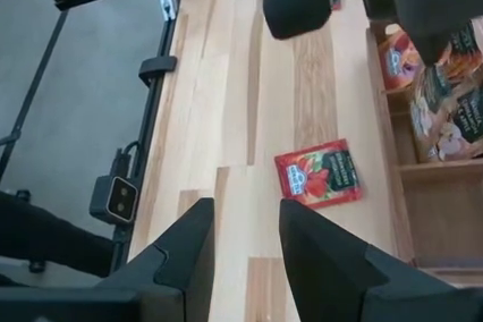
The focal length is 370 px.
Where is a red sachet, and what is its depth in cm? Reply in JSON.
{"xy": [318, 174], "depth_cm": 36.9}
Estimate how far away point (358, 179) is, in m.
0.356
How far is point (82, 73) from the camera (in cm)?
211.2
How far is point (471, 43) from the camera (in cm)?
30.6
